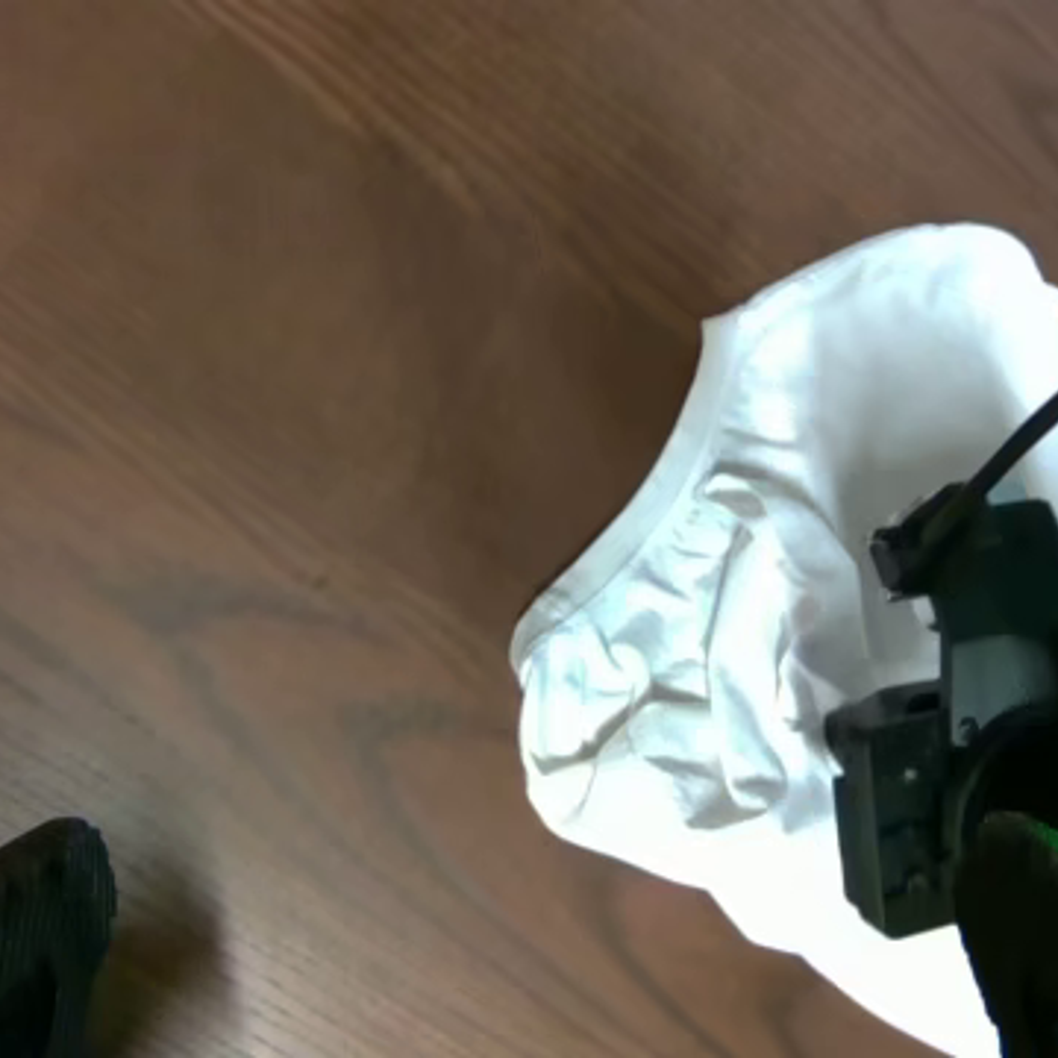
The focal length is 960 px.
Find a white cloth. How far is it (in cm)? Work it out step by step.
Pixel: (712, 630)
Opposite edges: (740, 926), (851, 247)
Size in pixels = √((851 - 740)² + (926 - 247)²) = 688 px
True size ≈ 31.6 cm
Depth = focal length · true size / size in pixels = 960 · 31.6 / 688 = 44.1 cm
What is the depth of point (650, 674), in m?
0.40
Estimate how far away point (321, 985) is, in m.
0.36
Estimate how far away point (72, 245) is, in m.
0.39
